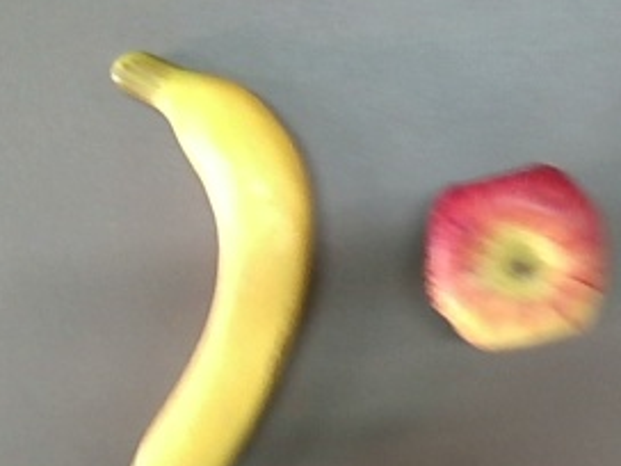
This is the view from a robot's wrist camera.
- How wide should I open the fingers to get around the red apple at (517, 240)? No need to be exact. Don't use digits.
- Seven centimetres.
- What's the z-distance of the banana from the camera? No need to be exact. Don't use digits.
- Thirty-three centimetres.
